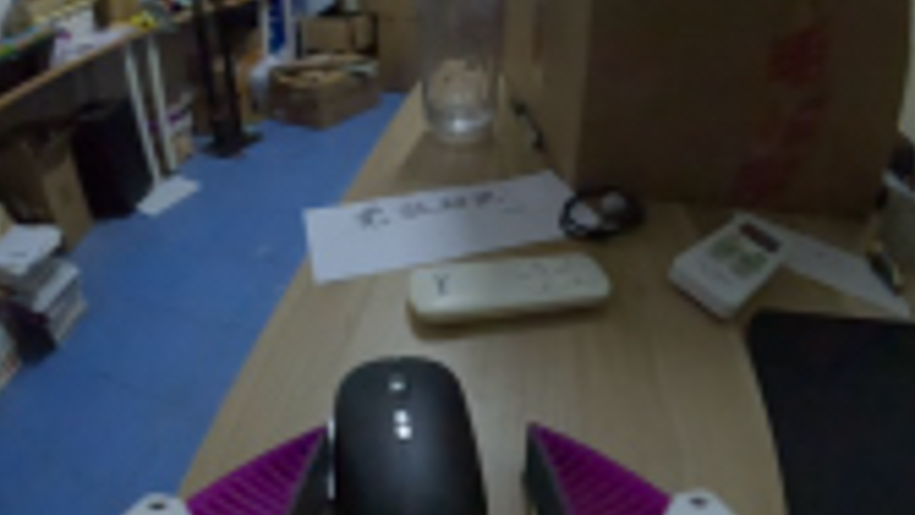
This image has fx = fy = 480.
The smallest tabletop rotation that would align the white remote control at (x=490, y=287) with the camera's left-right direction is 11°.
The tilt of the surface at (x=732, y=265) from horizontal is 1°.
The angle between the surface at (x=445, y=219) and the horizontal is 1°.
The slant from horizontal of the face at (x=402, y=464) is 9°.
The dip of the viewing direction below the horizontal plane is 36°.
